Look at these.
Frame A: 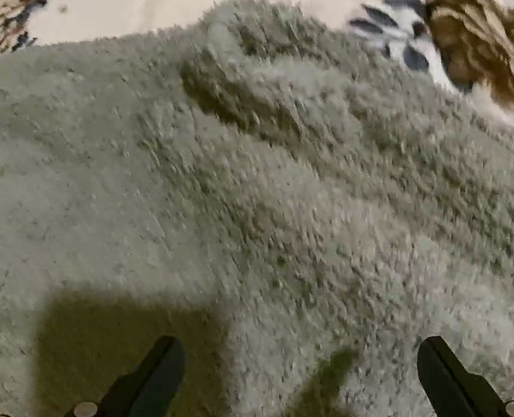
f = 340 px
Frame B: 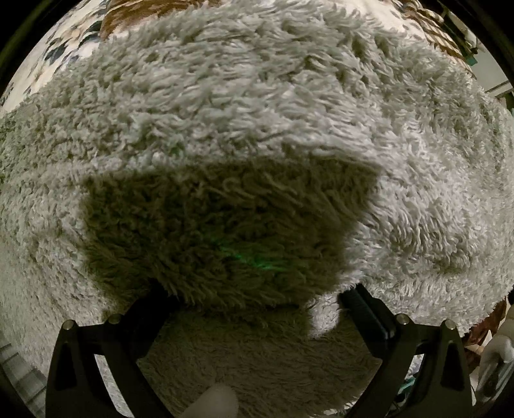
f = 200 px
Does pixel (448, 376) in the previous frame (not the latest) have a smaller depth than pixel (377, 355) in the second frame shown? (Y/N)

N

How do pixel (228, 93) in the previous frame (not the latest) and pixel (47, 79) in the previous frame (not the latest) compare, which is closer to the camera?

pixel (228, 93) in the previous frame (not the latest)

